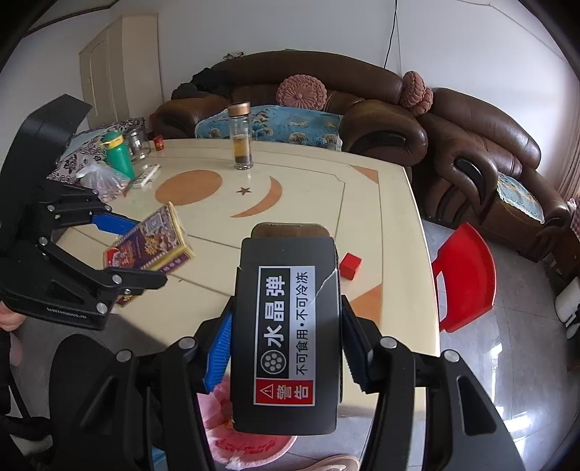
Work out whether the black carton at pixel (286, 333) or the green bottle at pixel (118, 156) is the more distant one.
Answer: The green bottle.
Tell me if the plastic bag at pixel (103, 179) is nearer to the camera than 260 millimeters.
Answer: No.
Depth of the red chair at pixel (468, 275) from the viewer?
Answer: 421 millimeters.
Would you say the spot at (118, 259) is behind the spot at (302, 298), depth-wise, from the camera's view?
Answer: Yes.
